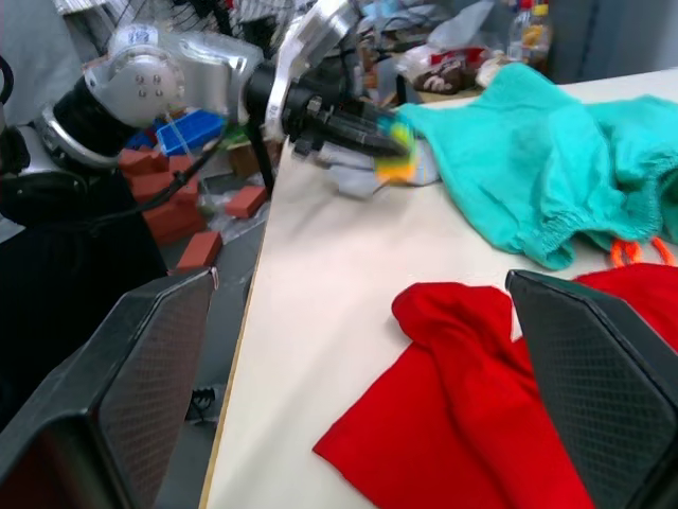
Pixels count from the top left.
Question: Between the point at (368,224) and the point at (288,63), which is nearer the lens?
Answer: the point at (288,63)

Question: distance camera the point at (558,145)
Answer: 38.0 cm

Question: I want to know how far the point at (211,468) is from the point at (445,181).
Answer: 32.1 cm

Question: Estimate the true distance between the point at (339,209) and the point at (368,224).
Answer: 4.4 cm

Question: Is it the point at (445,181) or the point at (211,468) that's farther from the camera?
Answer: the point at (445,181)

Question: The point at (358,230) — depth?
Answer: 39.0 cm

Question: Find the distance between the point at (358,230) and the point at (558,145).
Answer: 20.0 cm

